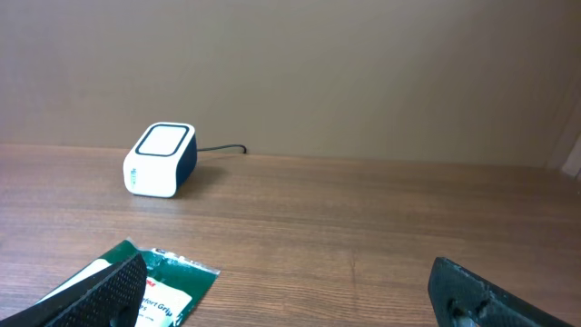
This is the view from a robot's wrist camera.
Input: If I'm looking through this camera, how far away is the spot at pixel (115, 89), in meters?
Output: Approx. 0.596 meters
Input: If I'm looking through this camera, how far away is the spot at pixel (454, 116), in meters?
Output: Approx. 0.587 meters
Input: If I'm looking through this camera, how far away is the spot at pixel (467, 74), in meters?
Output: Approx. 0.551 meters
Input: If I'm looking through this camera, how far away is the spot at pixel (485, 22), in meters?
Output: Approx. 0.512 meters
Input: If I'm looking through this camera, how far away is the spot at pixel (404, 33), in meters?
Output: Approx. 0.525 meters
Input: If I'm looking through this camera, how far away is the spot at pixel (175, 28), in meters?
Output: Approx. 0.540 meters
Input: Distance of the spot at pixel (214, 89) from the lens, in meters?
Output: Approx. 0.586 meters
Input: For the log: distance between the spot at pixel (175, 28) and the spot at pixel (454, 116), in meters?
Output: Approx. 0.564 meters
